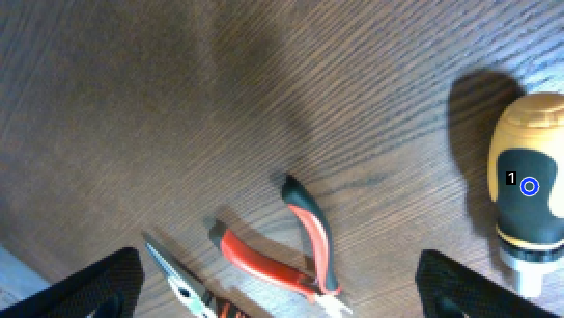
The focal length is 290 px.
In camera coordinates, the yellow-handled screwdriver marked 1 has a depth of 110 mm.
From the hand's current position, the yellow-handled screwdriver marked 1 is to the right.
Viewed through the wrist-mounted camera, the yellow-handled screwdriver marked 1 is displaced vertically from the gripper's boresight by 15 mm up.
